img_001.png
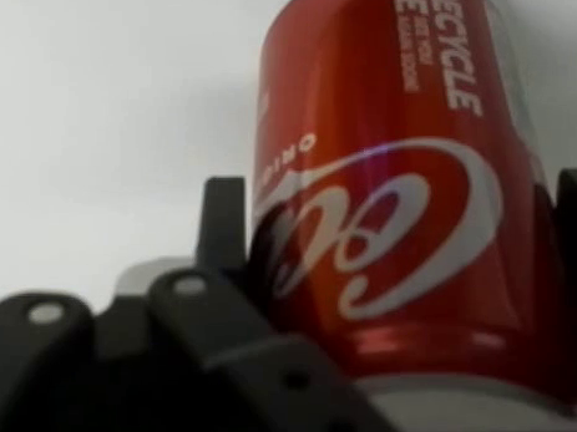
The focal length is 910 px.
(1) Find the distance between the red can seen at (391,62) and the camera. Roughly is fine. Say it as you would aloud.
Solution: seventeen centimetres
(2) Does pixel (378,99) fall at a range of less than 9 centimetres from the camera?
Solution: no
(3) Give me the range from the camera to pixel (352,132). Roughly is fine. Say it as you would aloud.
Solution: sixteen centimetres
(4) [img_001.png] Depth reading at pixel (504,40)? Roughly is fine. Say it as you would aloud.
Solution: nineteen centimetres
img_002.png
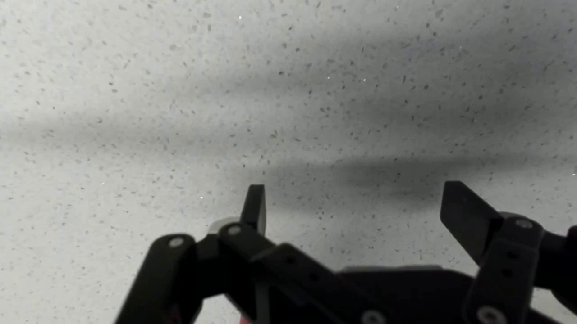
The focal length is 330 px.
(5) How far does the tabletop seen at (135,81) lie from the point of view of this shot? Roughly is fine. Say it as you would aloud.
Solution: twenty centimetres
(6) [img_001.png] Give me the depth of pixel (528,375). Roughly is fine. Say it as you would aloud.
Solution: thirteen centimetres
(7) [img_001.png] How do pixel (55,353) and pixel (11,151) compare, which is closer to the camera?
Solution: pixel (55,353)
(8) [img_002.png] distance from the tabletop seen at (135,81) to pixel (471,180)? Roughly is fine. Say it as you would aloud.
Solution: twenty-three centimetres
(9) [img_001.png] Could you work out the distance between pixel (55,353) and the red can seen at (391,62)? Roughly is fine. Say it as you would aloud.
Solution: nine centimetres
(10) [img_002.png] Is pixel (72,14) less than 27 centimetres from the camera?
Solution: yes
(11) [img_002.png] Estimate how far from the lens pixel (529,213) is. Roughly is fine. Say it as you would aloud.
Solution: twenty-four centimetres
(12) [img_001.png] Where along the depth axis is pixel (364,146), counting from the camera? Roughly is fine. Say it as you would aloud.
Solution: fifteen centimetres
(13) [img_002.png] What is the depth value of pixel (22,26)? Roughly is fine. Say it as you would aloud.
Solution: eighteen centimetres
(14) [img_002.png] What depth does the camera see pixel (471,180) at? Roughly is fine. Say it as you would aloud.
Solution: twenty-three centimetres
